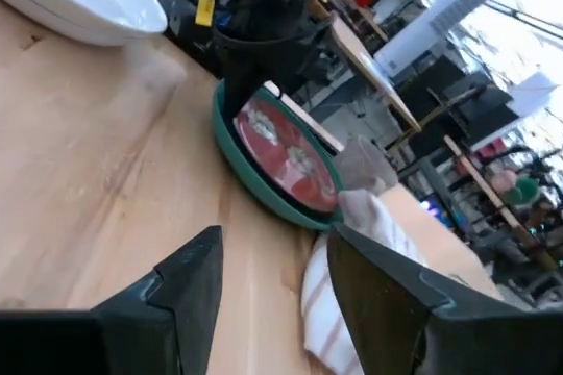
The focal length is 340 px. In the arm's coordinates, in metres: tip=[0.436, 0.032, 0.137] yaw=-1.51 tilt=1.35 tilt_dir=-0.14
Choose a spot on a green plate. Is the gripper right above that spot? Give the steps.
Green plate: at (255, 178)
Where the gripper would land: below the image
Error right in the image: about 0.095 m
Error up in the image: about 0.216 m
Image right, in the arm's axes = (cos(yaw), sin(yaw)) = (cos(-1.51), sin(-1.51)) = (0.061, -0.998)
Image up, in the arm's axes = (-sin(yaw), cos(yaw)) = (0.998, 0.061)
Move = error right * image right + error up * image up = 0.095 * (0.061, -0.998) + 0.216 * (0.998, 0.061) = (0.221, -0.082) m
Target = tip + move = (0.436, 0.032) + (0.221, -0.082) = (0.657, -0.050) m
Length of the move = sqrt(0.221^2 + (-0.082)^2) = 0.236 m
Lined up (within 0.02 m)? 0.236 >= 0.02, so no
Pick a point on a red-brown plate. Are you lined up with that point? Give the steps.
Red-brown plate: at (284, 151)
Where the gripper would land: below the image
Error right in the image: about 0.143 m
Error up in the image: about 0.310 m
Image right, in the arm's axes = (cos(yaw), sin(yaw)) = (cos(-1.51), sin(-1.51)) = (0.061, -0.998)
Image up, in the arm's axes = (-sin(yaw), cos(yaw)) = (0.998, 0.061)
Move = error right * image right + error up * image up = 0.143 * (0.061, -0.998) + 0.310 * (0.998, 0.061) = (0.318, -0.124) m
Target = tip + move = (0.436, 0.032) + (0.318, -0.124) = (0.754, -0.092) m
Length of the move = sqrt(0.318^2 + (-0.124)^2) = 0.341 m
Lined up (within 0.02 m)? 0.341 >= 0.02, so no
